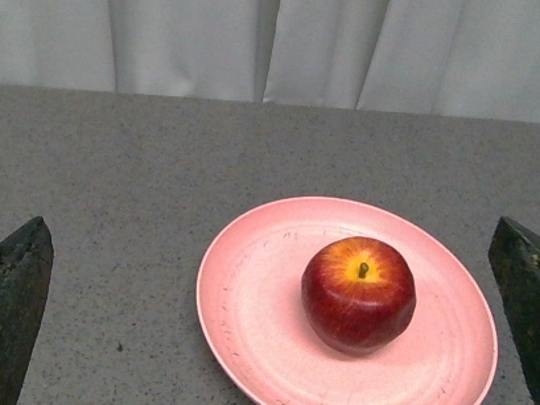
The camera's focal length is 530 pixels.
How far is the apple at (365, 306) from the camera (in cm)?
35.6
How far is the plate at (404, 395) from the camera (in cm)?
37.8
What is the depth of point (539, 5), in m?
0.623
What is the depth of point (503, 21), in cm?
63.6
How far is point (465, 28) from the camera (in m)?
0.648
